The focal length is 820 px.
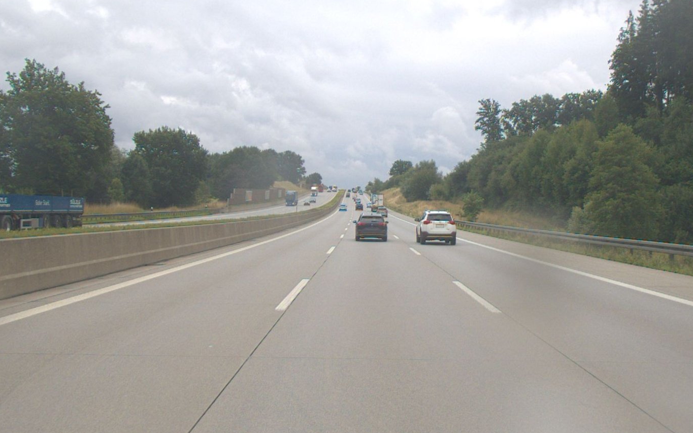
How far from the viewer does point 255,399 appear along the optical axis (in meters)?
6.91

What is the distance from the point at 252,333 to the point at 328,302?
12.9 ft

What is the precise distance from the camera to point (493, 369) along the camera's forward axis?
8.30 metres

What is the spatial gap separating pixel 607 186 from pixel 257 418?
5957 centimetres

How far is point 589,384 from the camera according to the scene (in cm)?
746

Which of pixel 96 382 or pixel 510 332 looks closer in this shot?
pixel 96 382

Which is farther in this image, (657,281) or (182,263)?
(182,263)

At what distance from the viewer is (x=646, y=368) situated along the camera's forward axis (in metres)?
8.31

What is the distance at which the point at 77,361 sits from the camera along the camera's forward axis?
847 cm

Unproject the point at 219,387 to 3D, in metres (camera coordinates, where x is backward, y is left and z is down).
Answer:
(-7.24, 1.11, 1.43)

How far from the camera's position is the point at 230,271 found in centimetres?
2124

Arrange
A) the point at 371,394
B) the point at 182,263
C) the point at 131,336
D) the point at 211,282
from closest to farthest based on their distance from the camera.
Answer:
the point at 371,394, the point at 131,336, the point at 211,282, the point at 182,263

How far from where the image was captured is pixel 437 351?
927 cm

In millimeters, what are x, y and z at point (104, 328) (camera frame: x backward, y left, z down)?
(-10844, 3152, 1396)

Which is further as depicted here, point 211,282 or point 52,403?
point 211,282

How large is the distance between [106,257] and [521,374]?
47.4 ft

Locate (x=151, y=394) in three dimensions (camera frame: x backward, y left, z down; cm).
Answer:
(-701, 165, 143)

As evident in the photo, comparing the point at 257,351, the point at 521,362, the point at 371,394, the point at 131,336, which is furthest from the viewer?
the point at 131,336

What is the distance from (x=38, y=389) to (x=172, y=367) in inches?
55.1

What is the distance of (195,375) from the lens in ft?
25.4

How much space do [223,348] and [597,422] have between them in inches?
183

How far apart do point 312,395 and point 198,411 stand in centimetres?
102

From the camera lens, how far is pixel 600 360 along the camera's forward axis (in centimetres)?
871
